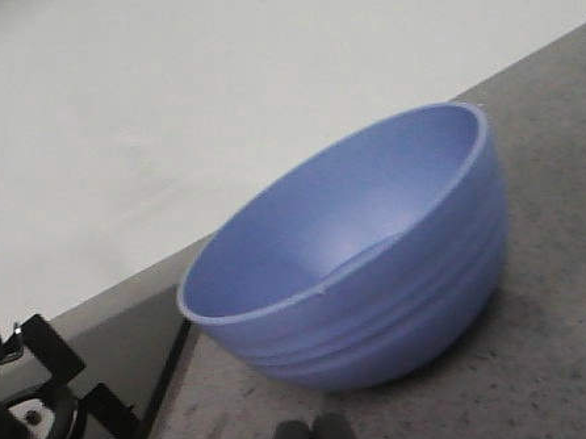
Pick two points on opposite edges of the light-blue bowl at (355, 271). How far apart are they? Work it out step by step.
True size ≈ 12.2 cm
Opposite edges: (223, 347), (501, 180)
Size in the image = √((501 - 223)² + (347 - 180)²) = 324 px
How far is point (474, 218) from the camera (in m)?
0.222
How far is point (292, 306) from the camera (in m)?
0.212
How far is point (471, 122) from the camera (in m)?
0.261
